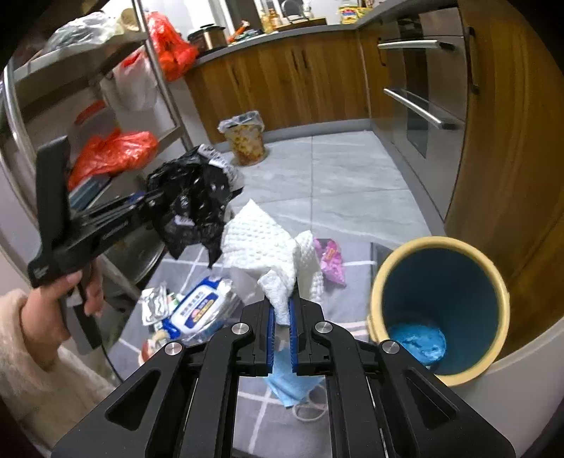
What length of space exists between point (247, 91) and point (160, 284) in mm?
1332

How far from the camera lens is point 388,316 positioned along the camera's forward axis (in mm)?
394

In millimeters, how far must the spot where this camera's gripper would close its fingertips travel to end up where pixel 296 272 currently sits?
15

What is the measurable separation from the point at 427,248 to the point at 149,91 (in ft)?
3.952

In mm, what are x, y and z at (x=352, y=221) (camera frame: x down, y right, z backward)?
(-42, 257, -773)

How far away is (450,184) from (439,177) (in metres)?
0.070

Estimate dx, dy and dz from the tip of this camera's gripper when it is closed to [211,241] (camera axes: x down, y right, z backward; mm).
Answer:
(-27, -73, -80)

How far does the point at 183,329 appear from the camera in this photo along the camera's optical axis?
29.6 centimetres

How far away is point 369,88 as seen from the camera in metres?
1.074

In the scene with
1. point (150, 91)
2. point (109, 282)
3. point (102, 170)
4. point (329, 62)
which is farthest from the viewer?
point (329, 62)

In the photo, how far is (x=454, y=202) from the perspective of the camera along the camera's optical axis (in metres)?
0.441

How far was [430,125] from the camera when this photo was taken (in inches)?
19.21

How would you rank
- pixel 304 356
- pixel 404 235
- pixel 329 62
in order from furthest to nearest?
pixel 329 62
pixel 404 235
pixel 304 356

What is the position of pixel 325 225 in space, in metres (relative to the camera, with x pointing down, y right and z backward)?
(-0.026, 0.156, -0.791)

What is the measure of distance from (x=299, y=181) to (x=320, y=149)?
37.7cm

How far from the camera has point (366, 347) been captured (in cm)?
7.2

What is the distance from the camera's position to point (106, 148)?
1.349 feet

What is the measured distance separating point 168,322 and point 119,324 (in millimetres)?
599

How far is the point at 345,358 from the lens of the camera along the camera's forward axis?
61 mm

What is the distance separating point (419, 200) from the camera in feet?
2.364

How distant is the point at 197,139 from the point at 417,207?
4.732ft

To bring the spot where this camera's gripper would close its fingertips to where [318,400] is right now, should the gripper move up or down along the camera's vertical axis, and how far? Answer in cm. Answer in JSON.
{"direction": "down", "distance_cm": 19.1}

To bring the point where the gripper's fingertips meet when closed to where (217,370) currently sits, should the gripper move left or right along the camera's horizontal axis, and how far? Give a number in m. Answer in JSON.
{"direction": "left", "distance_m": 0.022}

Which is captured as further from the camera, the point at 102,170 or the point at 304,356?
the point at 102,170

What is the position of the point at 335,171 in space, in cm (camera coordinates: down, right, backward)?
(-30.7, 26.4, -104.0)

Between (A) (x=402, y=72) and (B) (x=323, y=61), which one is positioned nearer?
(A) (x=402, y=72)
